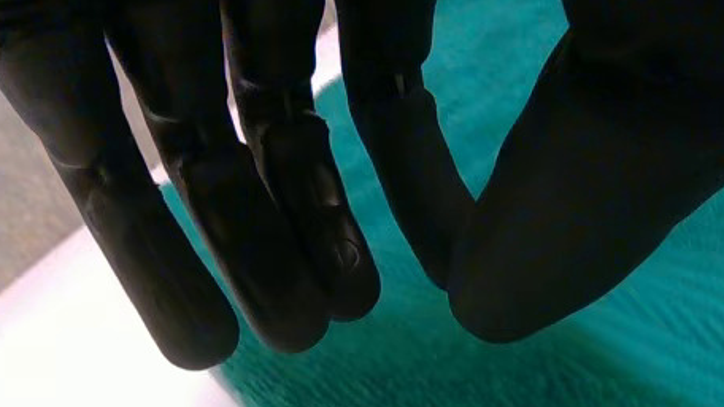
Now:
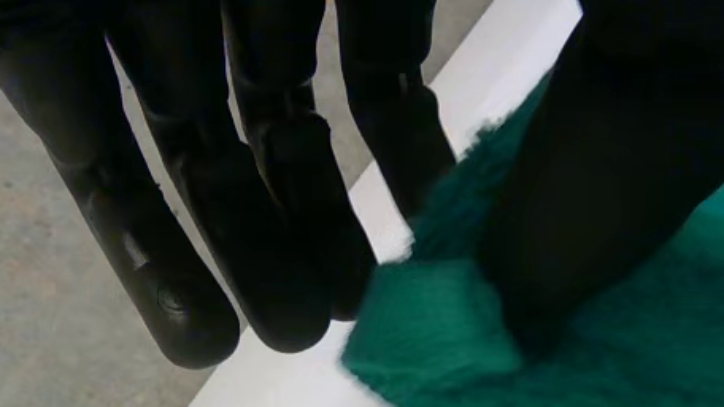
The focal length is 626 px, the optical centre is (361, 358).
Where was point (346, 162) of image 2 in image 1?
hidden
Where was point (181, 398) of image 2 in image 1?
[66, 226]
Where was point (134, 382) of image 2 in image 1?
[25, 201]
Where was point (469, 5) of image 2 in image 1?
out of view
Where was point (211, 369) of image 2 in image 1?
hidden
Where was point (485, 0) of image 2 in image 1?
out of view
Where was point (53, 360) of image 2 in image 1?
out of view
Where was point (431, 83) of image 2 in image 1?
hidden
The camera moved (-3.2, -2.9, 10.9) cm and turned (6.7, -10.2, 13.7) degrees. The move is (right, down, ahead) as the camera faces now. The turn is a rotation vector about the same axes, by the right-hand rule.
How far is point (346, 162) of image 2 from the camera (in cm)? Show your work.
In image 1: hidden, so can't triangulate
Estimated depth ≈ 53.6 cm
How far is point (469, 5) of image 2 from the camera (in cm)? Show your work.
In image 1: out of view, so can't triangulate
Estimated depth ≈ 55.1 cm
